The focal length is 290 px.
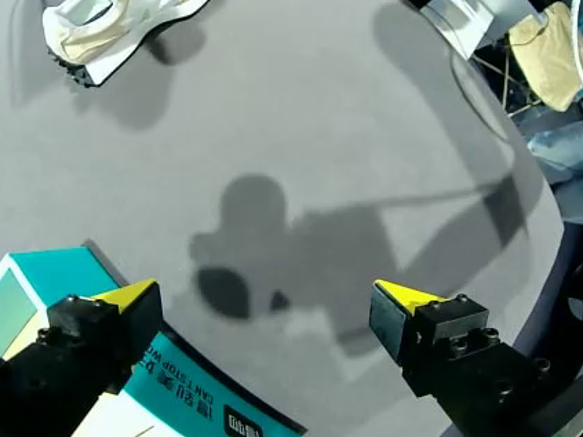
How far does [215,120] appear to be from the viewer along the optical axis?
0.312 m

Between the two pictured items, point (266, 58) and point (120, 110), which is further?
point (266, 58)

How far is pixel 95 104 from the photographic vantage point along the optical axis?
0.924ft

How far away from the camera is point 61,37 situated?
18.9cm

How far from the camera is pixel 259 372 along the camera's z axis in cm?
31.5

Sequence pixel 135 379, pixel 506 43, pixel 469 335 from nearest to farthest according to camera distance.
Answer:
pixel 469 335 < pixel 135 379 < pixel 506 43

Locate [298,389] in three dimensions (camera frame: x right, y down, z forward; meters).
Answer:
(0.010, 0.217, 0.324)

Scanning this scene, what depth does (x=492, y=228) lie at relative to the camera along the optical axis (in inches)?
15.27

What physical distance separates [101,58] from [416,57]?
445 millimetres

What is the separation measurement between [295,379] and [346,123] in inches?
12.74

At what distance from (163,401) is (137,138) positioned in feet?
0.902

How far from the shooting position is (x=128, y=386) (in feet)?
0.550

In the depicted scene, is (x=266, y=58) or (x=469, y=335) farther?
(x=266, y=58)

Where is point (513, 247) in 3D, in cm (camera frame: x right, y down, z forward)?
(38.5, 6.4, 39.9)

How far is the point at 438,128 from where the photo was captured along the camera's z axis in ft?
1.212

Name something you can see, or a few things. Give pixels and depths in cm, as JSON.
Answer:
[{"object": "shoebox", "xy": [145, 404], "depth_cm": 16.5}]

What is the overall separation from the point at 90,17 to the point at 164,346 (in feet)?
1.316

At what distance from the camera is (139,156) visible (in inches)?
11.58
